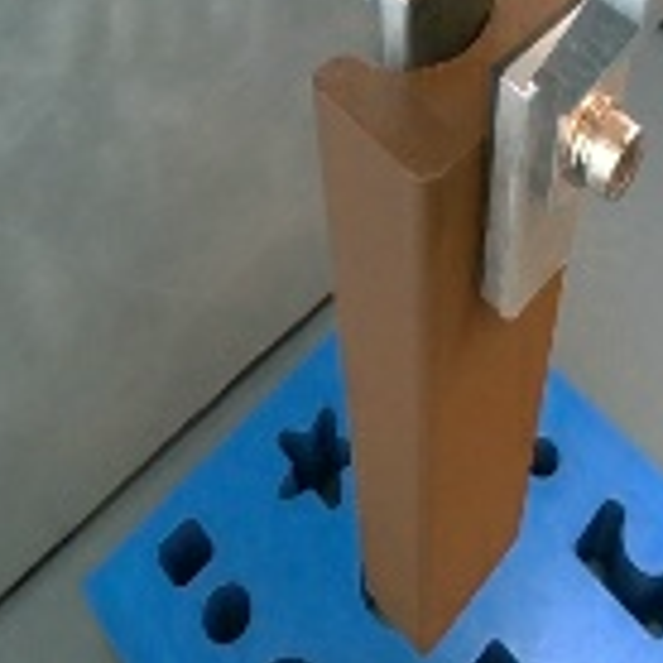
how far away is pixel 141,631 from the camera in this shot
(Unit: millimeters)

350

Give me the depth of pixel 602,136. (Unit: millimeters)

112

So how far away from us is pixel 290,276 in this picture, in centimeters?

47.3

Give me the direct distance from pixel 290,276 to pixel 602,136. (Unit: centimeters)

36.6

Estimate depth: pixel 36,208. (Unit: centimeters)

34.8

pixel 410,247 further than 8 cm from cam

yes

